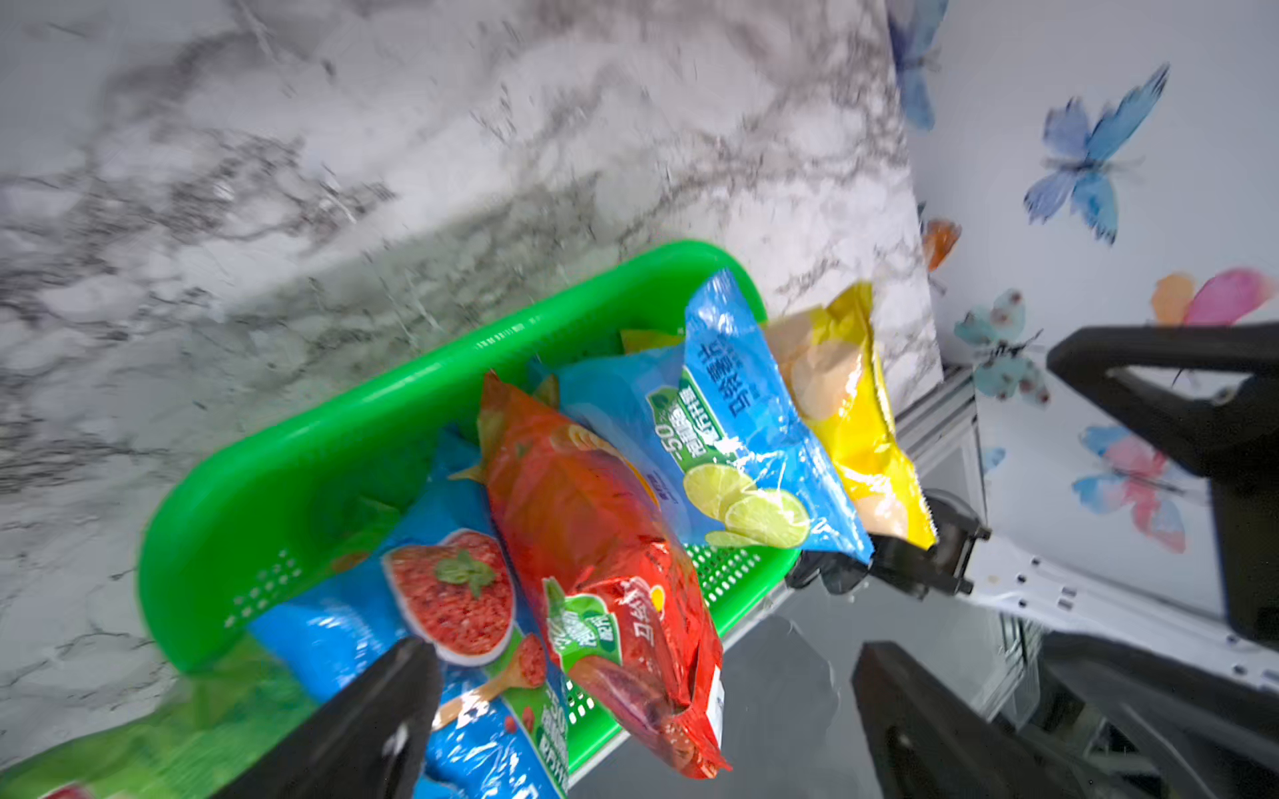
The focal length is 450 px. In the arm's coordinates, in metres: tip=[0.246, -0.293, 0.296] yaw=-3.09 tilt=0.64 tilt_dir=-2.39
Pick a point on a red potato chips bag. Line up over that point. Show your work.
Red potato chips bag: at (606, 575)
Going straight down, the gripper lands at: (494, 488)
Gap right in the picture: about 0.027 m
Gap up in the picture: about -0.018 m
Picture right, in the arm's axes = (cos(yaw), sin(yaw)) = (cos(-3.09), sin(-3.09)) = (-0.999, -0.052)
Picture up, in the arm's axes = (-sin(yaw), cos(yaw)) = (0.052, -0.999)
Move = gap right * picture right + gap up * picture up = 0.027 * (-0.999, -0.052) + (-0.018) * (0.052, -0.999) = (-0.028, 0.017) m
Goal = tip + move = (0.246, -0.293) + (-0.028, 0.017) = (0.218, -0.276) m
Distance to move = sqrt((-0.028)^2 + 0.017^2) = 0.033 m
Lined up before the move (within 0.02 m)? 0.033 >= 0.02, so no
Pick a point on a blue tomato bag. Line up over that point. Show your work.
Blue tomato bag: at (437, 589)
Going straight down, the gripper lands at: (494, 488)
Gap right in the picture: about -0.033 m
Gap up in the picture: about -0.022 m
Picture right, in the arm's axes = (cos(yaw), sin(yaw)) = (cos(-3.09), sin(-3.09)) = (-0.999, -0.052)
Picture up, in the arm's axes = (-sin(yaw), cos(yaw)) = (0.052, -0.999)
Move = gap right * picture right + gap up * picture up = -0.033 * (-0.999, -0.052) + (-0.022) * (0.052, -0.999) = (0.032, 0.024) m
Goal = tip + move = (0.246, -0.293) + (0.032, 0.024) = (0.278, -0.269) m
Distance to move = sqrt(0.032^2 + 0.024^2) = 0.040 m
Lined up before the move (within 0.02 m)? 0.040 >= 0.02, so no
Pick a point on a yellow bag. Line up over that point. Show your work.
Yellow bag: at (823, 339)
Going straight down, the gripper lands at: (494, 488)
Gap right in the picture: about 0.162 m
Gap up in the picture: about 0.073 m
Picture right, in the arm's axes = (cos(yaw), sin(yaw)) = (cos(-3.09), sin(-3.09)) = (-0.999, -0.052)
Picture up, in the arm's axes = (-sin(yaw), cos(yaw)) = (0.052, -0.999)
Move = gap right * picture right + gap up * picture up = 0.162 * (-0.999, -0.052) + 0.073 * (0.052, -0.999) = (-0.158, -0.081) m
Goal = tip + move = (0.246, -0.293) + (-0.158, -0.081) = (0.088, -0.374) m
Distance to move = sqrt((-0.158)^2 + (-0.081)^2) = 0.178 m
Lined up before the move (within 0.02 m)? 0.178 >= 0.02, so no
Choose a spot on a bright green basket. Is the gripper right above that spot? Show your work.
Bright green basket: at (268, 511)
Going straight down, the gripper lands at: (494, 488)
Gap right in the picture: about -0.113 m
Gap up in the picture: about -0.019 m
Picture right, in the arm's axes = (cos(yaw), sin(yaw)) = (cos(-3.09), sin(-3.09)) = (-0.999, -0.052)
Picture up, in the arm's axes = (-sin(yaw), cos(yaw)) = (0.052, -0.999)
Move = gap right * picture right + gap up * picture up = -0.113 * (-0.999, -0.052) + (-0.019) * (0.052, -0.999) = (0.112, 0.025) m
Goal = tip + move = (0.246, -0.293) + (0.112, 0.025) = (0.358, -0.268) m
Distance to move = sqrt(0.112^2 + 0.025^2) = 0.115 m
Lined up (within 0.02 m)? 0.115 >= 0.02, so no
